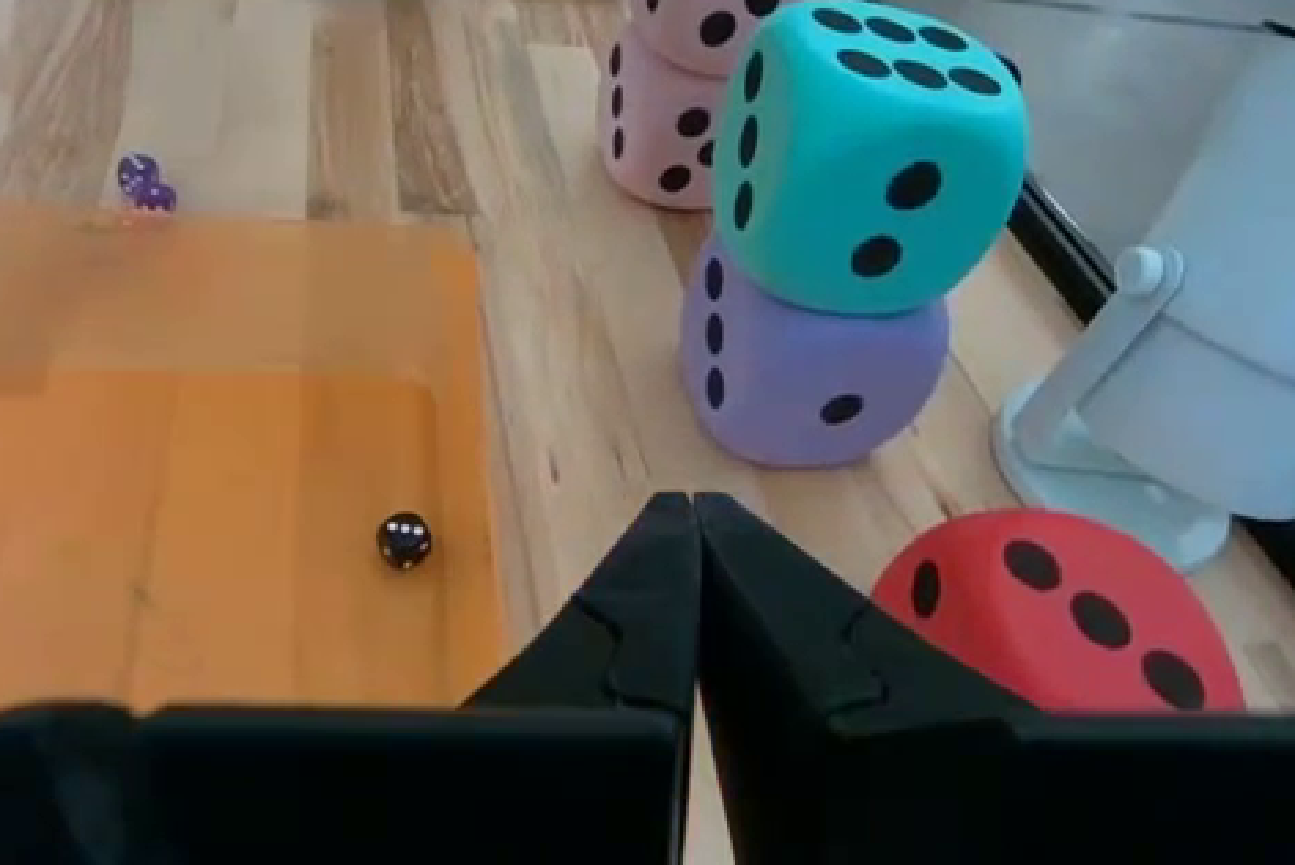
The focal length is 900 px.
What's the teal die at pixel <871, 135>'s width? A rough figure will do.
About 4 in.
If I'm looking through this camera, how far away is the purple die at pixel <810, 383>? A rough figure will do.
About 13 in.
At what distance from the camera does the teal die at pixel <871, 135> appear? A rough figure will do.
About 10 in.
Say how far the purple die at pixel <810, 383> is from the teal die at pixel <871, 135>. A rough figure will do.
About 4 in.
